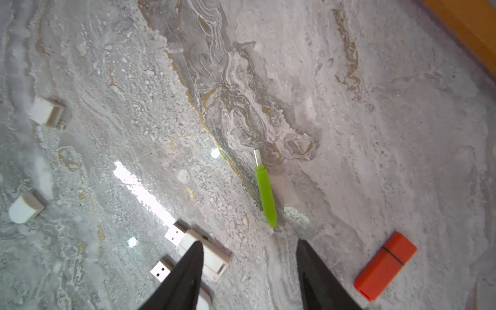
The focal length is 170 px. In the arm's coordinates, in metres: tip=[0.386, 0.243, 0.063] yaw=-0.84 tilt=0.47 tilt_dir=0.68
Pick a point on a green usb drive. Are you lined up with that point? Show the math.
Green usb drive: pixel (264, 193)
Going straight down, the gripper lands at: (247, 218)
Error right in the image ≈ 0.011 m
Error up in the image ≈ 0.023 m
Image right, in the arm's axes = (cos(yaw), sin(yaw)) = (cos(-0.84), sin(-0.84)) = (0.667, -0.745)
Image up, in the arm's axes = (-sin(yaw), cos(yaw)) = (0.745, 0.667)
Move = error right · image right + error up · image up = 0.011 · (0.667, -0.745) + 0.023 · (0.745, 0.667) = (0.024, 0.007) m
New position = tip + move = (0.386, 0.243) + (0.024, 0.007) = (0.410, 0.250) m
Length of the move = √(0.024² + 0.007²) = 0.025 m
Lined up (within 0.02 m)? 0.025 ≥ 0.02, so no
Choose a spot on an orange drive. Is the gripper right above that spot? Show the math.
Orange drive: pixel (384, 265)
Going straight down, the gripper lands at: (247, 218)
Error right in the image ≈ 0.109 m
Error up in the image ≈ -0.032 m
Image right, in the arm's axes = (cos(yaw), sin(yaw)) = (cos(-0.84), sin(-0.84)) = (0.667, -0.745)
Image up, in the arm's axes = (-sin(yaw), cos(yaw)) = (0.745, 0.667)
Move = error right · image right + error up · image up = 0.109 · (0.667, -0.745) + (-0.032) · (0.745, 0.667) = (0.049, -0.103) m
New position = tip + move = (0.386, 0.243) + (0.049, -0.103) = (0.435, 0.140) m
Length of the move = √(0.049² + (-0.103)²) = 0.114 m
Lined up (within 0.02 m)? 0.114 ≥ 0.02, so no
